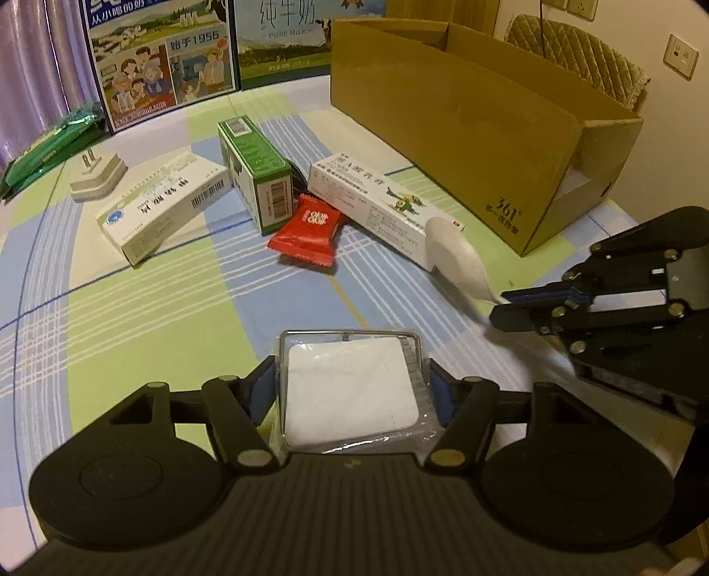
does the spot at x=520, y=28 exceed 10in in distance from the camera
Yes.

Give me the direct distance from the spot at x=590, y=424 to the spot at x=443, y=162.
Approximately 10.8in.

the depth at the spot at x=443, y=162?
Approximately 11.3in.

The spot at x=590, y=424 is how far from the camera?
Approximately 2.3in.

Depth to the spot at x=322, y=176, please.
Approximately 9.8in.

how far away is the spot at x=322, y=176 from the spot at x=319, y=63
Approximately 14.8in.

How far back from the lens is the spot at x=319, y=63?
Approximately 18.9in.

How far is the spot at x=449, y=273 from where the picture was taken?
Approximately 7.9in.

